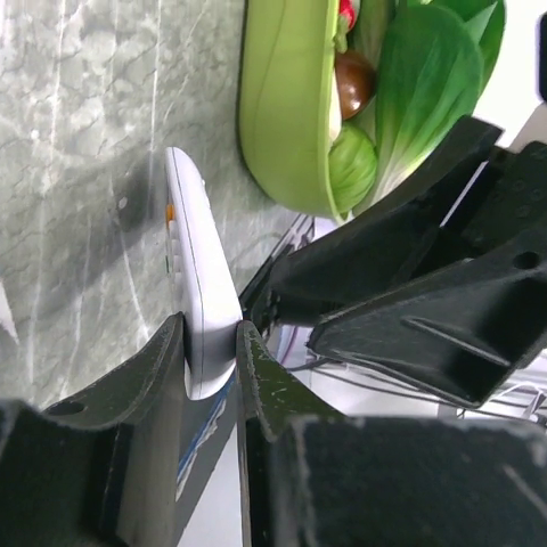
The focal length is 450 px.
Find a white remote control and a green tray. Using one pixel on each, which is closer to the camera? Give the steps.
White remote control: pixel (204, 291), depth: about 14.0 cm
Green tray: pixel (287, 63), depth: about 34.1 cm
Depths: 14.0 < 34.1
Closer to the camera: white remote control
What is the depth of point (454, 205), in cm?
20.7
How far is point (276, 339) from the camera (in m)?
0.58
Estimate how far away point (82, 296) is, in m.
0.20
